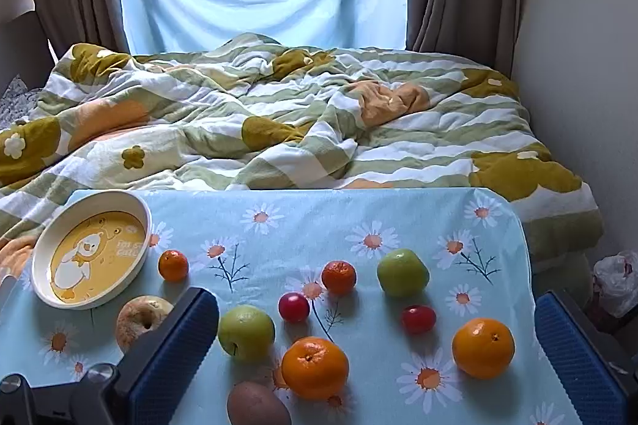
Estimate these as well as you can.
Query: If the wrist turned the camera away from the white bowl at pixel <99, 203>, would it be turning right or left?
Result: right
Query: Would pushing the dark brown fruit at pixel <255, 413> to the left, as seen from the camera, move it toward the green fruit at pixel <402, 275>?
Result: no
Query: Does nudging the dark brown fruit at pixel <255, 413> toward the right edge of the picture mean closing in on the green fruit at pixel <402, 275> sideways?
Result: yes
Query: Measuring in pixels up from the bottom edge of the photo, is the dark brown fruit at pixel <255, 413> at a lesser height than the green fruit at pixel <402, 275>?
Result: yes
